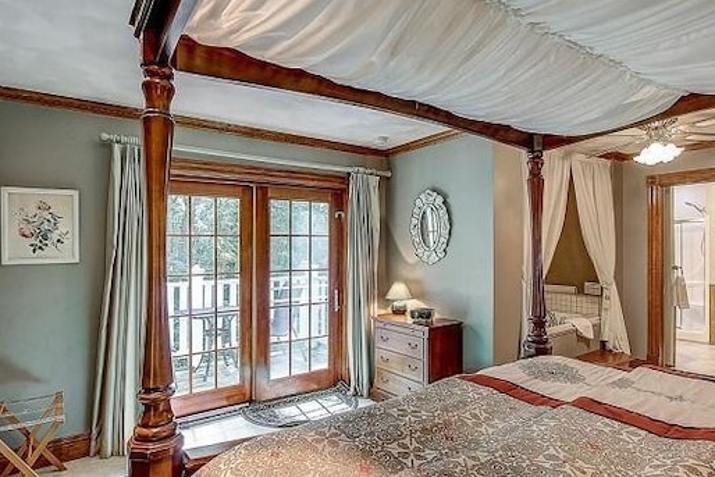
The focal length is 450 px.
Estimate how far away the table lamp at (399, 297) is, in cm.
412.5
